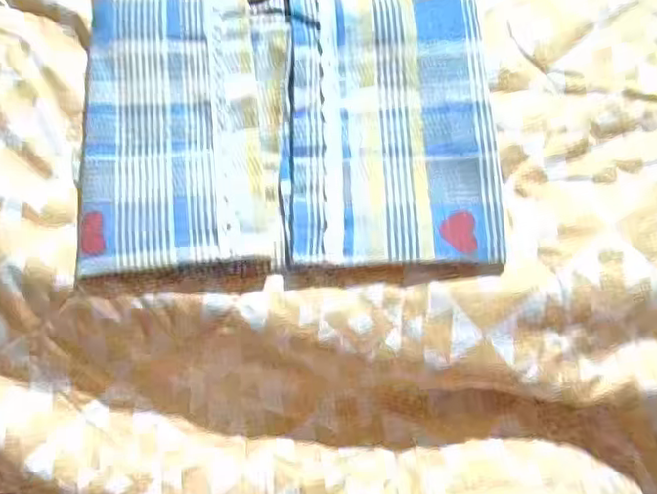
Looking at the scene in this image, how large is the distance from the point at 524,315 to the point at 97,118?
31.0 cm

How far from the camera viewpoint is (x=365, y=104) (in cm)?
43.6

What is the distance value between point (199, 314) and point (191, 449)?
92 millimetres

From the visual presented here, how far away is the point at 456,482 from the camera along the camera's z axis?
1.358 ft

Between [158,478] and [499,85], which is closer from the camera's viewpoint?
[158,478]

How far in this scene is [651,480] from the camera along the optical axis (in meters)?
0.47

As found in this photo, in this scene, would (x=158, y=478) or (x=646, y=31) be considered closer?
(x=158, y=478)

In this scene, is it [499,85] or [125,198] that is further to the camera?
[499,85]

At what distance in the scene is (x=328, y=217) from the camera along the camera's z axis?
1.337 feet

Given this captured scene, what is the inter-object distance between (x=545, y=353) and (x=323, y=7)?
0.919 feet

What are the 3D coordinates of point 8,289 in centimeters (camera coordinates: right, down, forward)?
(-20.5, 2.7, 39.6)

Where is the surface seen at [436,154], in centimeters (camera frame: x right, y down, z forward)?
(7.2, -6.3, 42.6)

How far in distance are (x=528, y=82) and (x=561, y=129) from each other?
0.138 ft

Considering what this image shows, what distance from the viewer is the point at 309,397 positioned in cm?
44.7

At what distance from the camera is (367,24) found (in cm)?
44.5

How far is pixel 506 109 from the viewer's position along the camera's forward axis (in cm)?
45.0

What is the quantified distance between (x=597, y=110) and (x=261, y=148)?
234mm

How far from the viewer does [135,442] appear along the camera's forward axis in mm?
415

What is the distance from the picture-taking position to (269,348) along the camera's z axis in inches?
16.02

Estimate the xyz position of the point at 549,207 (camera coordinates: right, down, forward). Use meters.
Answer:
(0.146, -0.027, 0.429)

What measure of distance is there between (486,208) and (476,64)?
0.344ft
